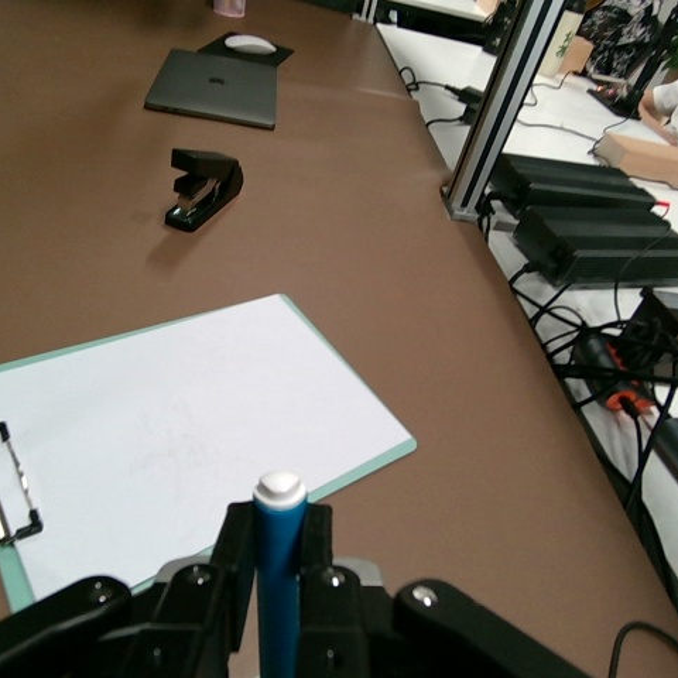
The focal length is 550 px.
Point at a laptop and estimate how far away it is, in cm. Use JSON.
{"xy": [199, 85], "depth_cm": 95.7}
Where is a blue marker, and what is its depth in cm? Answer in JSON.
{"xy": [278, 497], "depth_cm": 14.4}
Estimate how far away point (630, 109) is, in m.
1.513
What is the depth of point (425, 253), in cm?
70.5
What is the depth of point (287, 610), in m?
0.154
